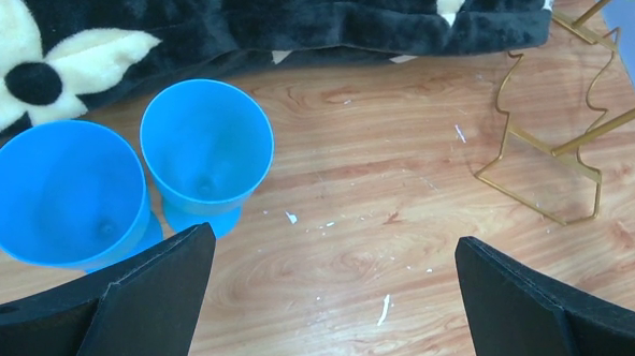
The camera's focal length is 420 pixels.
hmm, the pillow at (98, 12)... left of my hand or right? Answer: The pillow at (98, 12)? left.
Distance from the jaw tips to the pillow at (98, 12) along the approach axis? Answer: Roughly 18.2 cm ahead of the tips.
